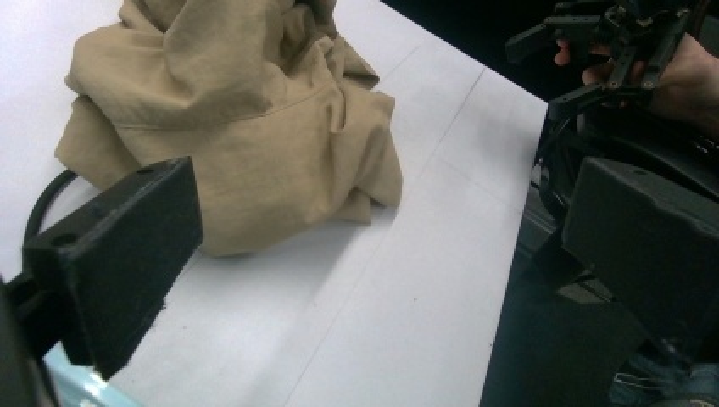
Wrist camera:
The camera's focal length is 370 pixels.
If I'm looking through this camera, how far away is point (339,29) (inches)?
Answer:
17.9 in.
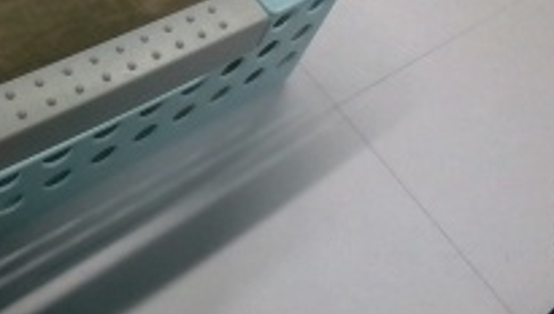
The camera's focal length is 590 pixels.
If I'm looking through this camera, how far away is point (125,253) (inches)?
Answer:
7.1 in.
